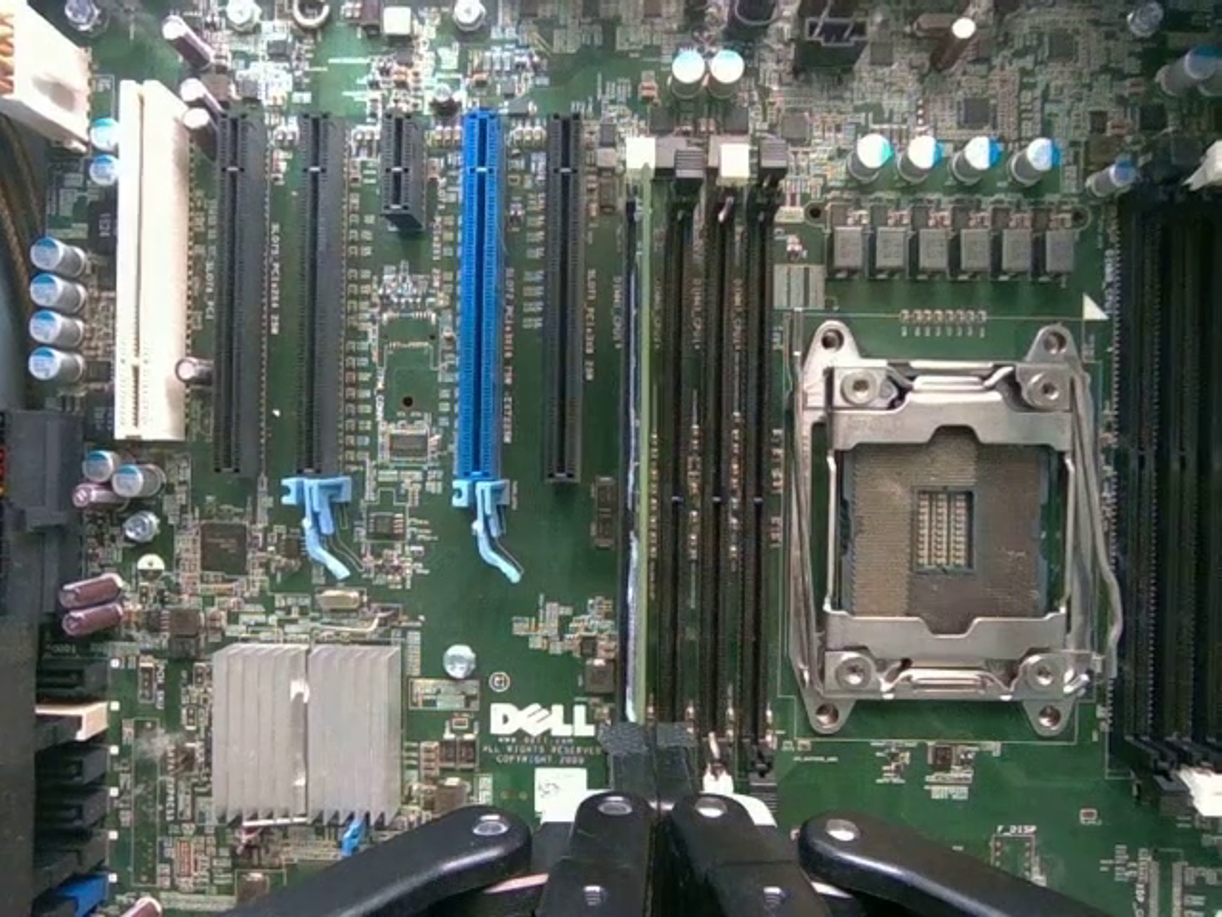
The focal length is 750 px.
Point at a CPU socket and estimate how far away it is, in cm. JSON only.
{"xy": [940, 568], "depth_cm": 18.8}
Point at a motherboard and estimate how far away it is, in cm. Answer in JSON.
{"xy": [548, 390], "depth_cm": 18.8}
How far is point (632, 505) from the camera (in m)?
0.187
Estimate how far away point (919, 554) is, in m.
0.188
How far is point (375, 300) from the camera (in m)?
0.194
